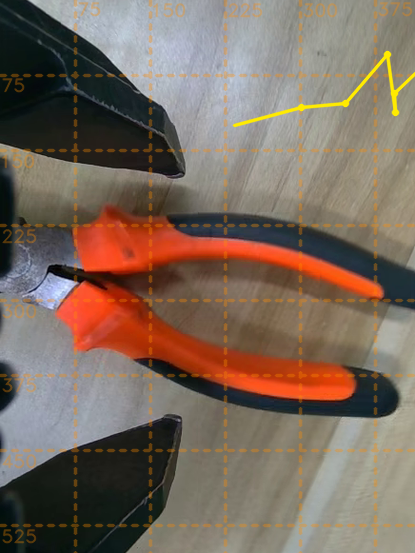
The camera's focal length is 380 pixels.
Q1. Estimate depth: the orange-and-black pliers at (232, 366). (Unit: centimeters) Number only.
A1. 10.9

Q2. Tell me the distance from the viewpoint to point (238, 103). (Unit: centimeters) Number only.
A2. 11.7

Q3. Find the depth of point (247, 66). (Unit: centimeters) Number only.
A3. 11.5

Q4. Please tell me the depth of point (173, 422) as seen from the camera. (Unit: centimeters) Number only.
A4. 9.9

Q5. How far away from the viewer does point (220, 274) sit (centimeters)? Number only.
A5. 12.5

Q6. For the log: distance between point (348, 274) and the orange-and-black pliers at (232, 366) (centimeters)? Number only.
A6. 4.3

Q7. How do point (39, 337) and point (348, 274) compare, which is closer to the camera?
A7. point (348, 274)

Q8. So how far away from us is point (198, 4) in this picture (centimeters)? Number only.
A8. 11.2

